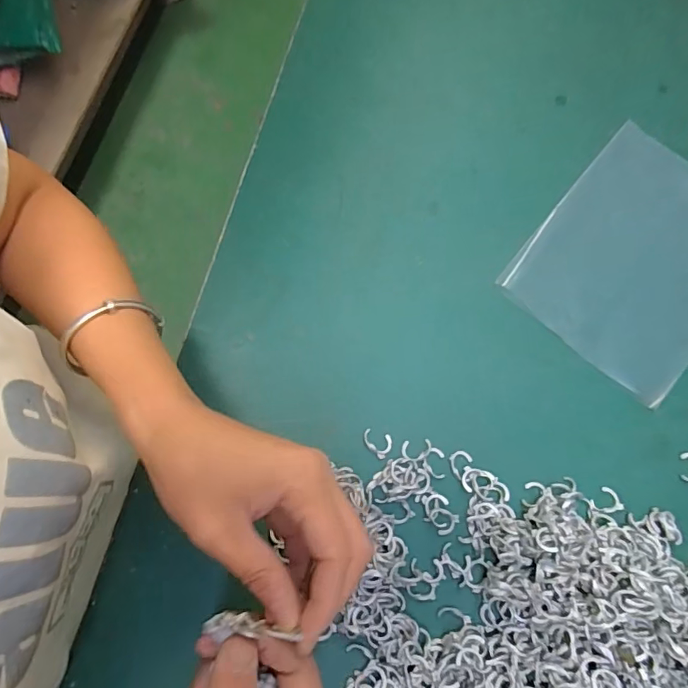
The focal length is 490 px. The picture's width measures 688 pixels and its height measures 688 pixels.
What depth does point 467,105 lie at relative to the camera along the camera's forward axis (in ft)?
1.390

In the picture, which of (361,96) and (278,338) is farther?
(361,96)

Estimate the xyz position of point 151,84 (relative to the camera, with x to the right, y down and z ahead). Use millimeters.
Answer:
(-488, -651, 1222)

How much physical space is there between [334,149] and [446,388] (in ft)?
0.714

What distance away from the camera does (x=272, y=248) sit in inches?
15.30

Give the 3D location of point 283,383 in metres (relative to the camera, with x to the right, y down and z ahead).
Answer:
(-0.046, 0.029, 0.355)

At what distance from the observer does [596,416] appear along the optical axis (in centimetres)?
36.7

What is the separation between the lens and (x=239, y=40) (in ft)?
4.218

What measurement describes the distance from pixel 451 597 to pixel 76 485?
246 mm

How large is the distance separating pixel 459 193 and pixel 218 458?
0.987 ft

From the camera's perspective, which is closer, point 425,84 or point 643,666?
point 643,666

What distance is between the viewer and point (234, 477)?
203mm

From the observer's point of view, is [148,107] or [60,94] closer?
[60,94]

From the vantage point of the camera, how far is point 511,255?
0.386 m

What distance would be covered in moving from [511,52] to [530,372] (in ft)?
0.929

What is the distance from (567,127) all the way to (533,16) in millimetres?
112

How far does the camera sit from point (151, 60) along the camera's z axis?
1257 millimetres

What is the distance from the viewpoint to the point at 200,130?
1199 millimetres

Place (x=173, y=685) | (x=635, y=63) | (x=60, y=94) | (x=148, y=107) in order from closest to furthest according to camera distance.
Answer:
(x=173, y=685) < (x=635, y=63) < (x=60, y=94) < (x=148, y=107)

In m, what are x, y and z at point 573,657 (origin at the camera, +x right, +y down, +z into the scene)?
(0.141, 0.195, 0.306)

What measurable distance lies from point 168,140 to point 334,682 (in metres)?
1.206

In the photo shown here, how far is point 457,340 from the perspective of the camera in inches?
14.62

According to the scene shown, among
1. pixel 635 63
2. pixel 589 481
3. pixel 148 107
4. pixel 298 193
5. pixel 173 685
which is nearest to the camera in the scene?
pixel 173 685
